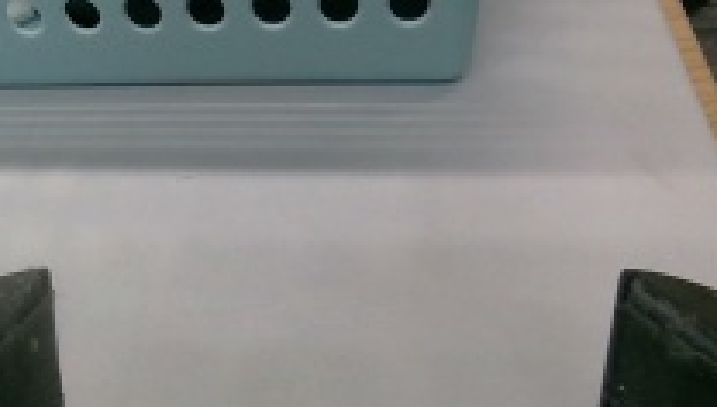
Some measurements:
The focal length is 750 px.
Identify whichever of the surface at (677, 246) and the surface at (660, 12) lies farther from the camera. Tell me briefly.
Answer:
The surface at (660, 12) is further away.
Identify whichever of the surface at (139, 215) and the surface at (287, 84) lies farther from the camera. Tell me briefly.
Answer:
The surface at (287, 84) is further away.
How long would a straight line from the surface at (363, 91) to the surface at (677, 246) be? Roughly is fine. Tell me briefly.
Answer:
roughly 3 in
What is the distance between the camera and the surface at (363, 91)? Roughly is fine. Tell me briefly.
Answer:
That's 7 in.
How far away does the surface at (98, 1) sit from the point where this was shot? Roughly is fine. Tell me briefly.
Answer:
Around 7 in.
I want to know how far the surface at (411, 167) is from the camera. Roughly is fine. Tell me briefly.
Answer:
Estimated at 6 in.
